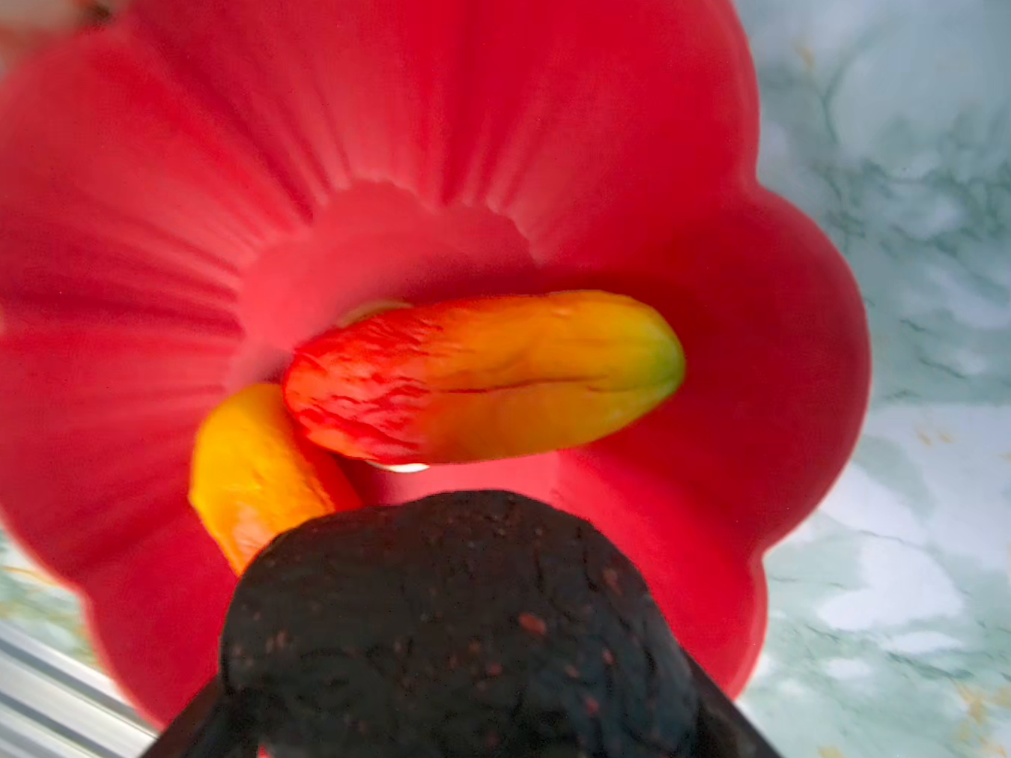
How far does the yellow-orange-red mango at (515, 374) extend at its longest?
a. 0.030 metres
b. 0.118 metres
c. 0.074 metres
d. 0.047 metres
Answer:
b
What is the distance between the camera and the yellow-orange-red mango at (515, 374)?
a. 0.138 metres
b. 0.094 metres
Answer:
a
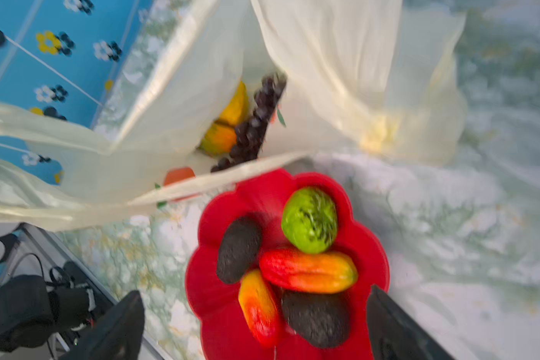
What is the distance between the camera and the glossy mango at (321, 273)?
a. 0.294 metres
b. 0.456 metres
c. 0.706 metres
Answer:
a
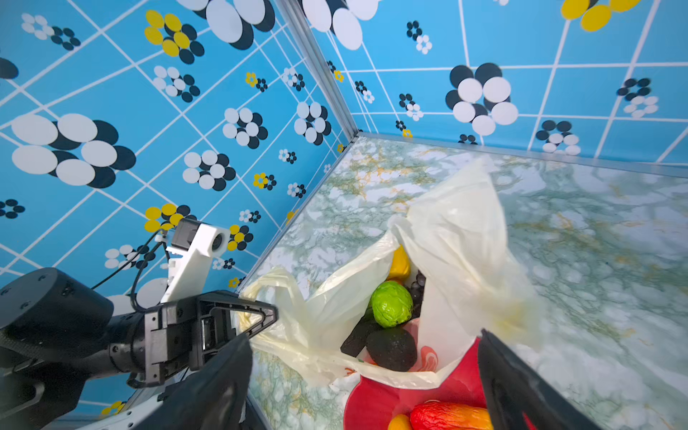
What is the distance between the camera and the dark fruit at (390, 344)?
a. 0.728 metres
b. 0.357 metres
Answer:
b
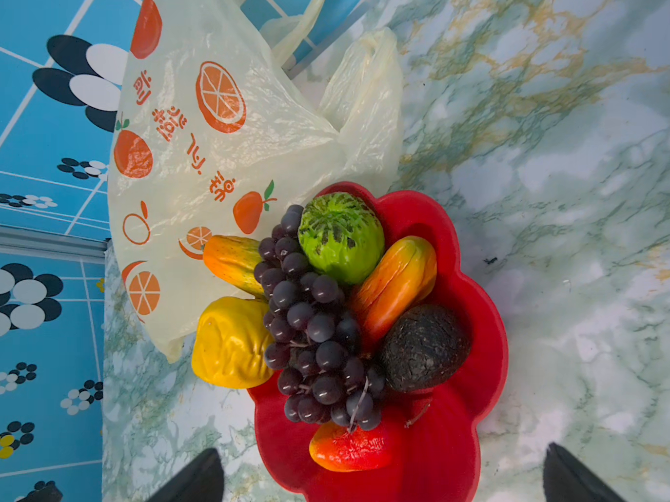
What is the distance between the camera and the red plate at (422, 492)?
a. 0.130 metres
b. 0.219 metres
c. 0.078 metres
d. 0.046 metres
Answer:
b
